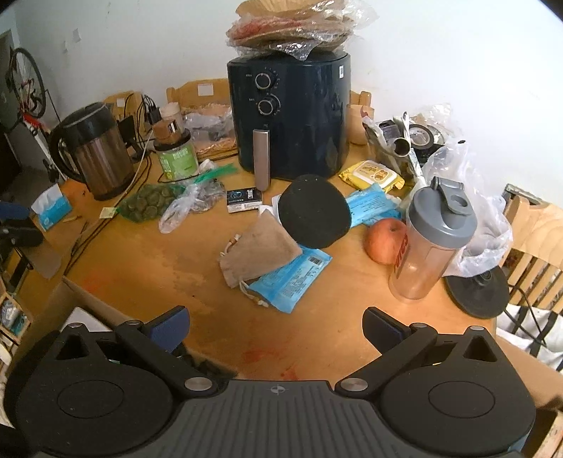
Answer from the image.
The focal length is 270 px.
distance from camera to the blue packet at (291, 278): 39.8 cm
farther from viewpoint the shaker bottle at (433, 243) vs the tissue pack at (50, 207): the tissue pack
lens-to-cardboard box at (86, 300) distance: 23.5 cm
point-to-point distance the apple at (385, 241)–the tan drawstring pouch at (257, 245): 20.2 cm
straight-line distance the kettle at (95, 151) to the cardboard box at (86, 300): 47.6 cm
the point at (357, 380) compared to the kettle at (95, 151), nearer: the point at (357, 380)
